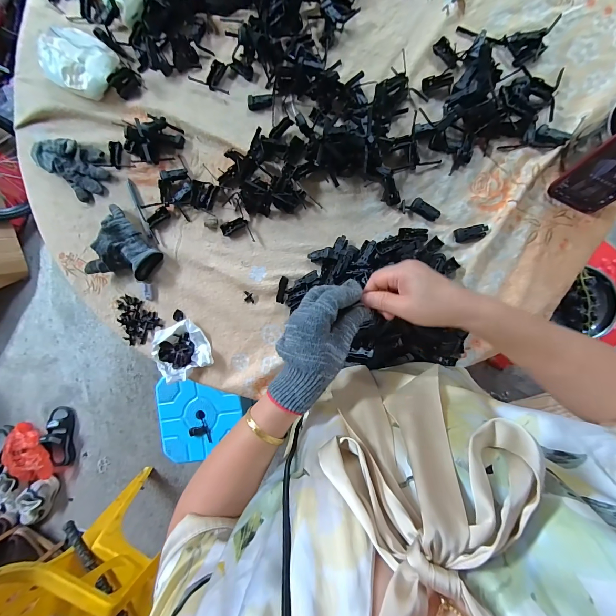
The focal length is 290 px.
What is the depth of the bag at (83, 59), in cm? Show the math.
Edge pixels: (39, 36), (113, 72)
Physical span ~ 15.3 cm
Span in pixels = sqrt((113 - 39)**2 + (72 - 36)**2) = 82 px
Depth = focal length * physical span / span in pixels = 290 * 15.3 / 82 = 54.1 cm
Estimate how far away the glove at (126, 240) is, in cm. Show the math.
Edge pixels: (118, 206), (87, 274)
Physical span ~ 13.6 cm
Span in pixels = sqrt((118 - 87)**2 + (274 - 206)**2) = 75 px
Depth = focal length * physical span / span in pixels = 290 * 13.6 / 75 = 52.6 cm
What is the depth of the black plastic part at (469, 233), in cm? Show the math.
Edge pixels: (453, 237), (489, 230)
Physical span ~ 5.8 cm
Span in pixels = sqrt((489 - 453)**2 + (237 - 230)**2) = 37 px
Depth = focal length * physical span / span in pixels = 290 * 5.8 / 37 = 45.5 cm
